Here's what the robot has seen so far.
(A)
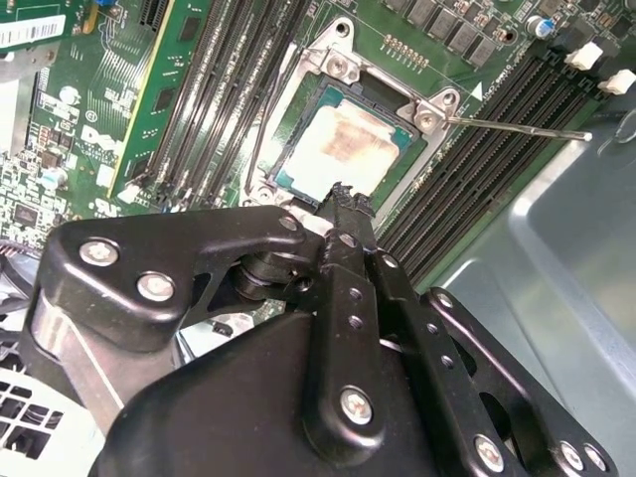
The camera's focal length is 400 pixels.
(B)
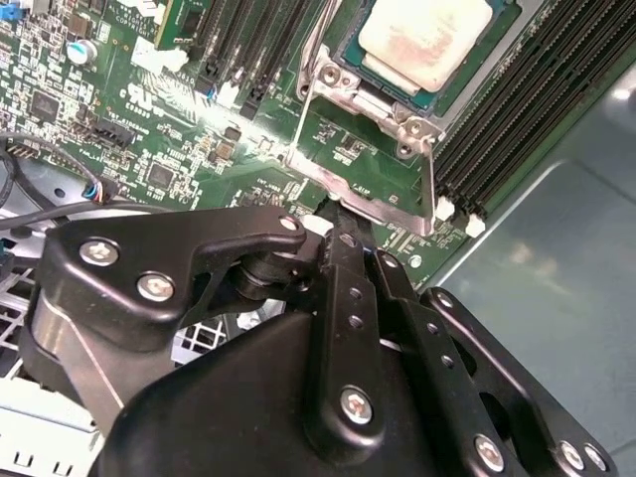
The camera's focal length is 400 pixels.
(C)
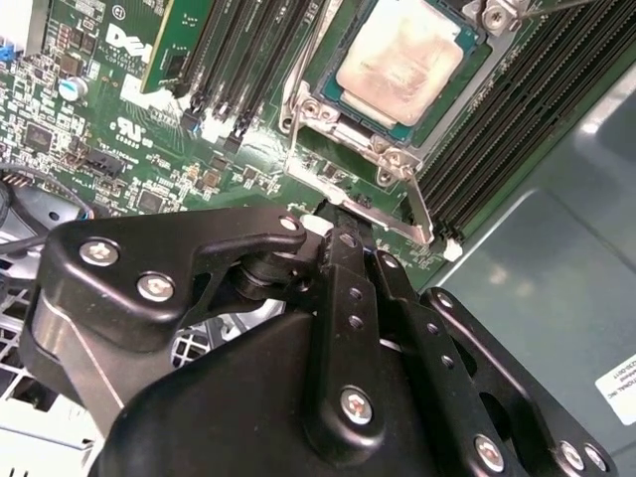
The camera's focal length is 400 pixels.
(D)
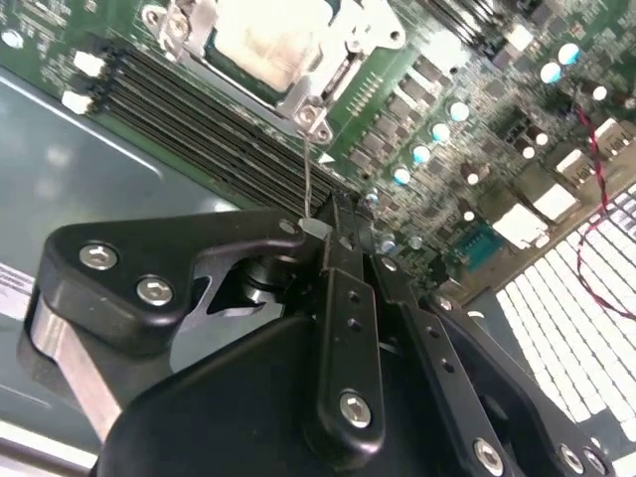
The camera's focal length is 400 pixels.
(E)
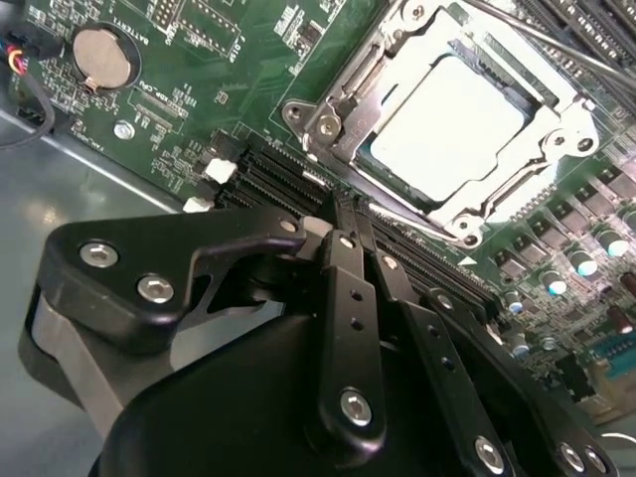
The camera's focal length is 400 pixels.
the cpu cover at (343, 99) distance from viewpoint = 139 mm
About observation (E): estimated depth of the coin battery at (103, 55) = 135 mm
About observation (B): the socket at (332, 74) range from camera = 168 mm
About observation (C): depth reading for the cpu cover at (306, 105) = 175 mm
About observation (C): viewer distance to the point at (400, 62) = 164 mm
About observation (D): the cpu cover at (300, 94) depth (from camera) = 185 mm
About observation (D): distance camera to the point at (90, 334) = 67 mm
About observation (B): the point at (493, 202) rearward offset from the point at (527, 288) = 32 mm
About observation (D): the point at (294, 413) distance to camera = 64 mm
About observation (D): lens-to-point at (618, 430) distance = 129 mm
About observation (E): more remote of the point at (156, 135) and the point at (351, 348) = the point at (156, 135)
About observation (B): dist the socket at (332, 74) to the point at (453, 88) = 55 mm
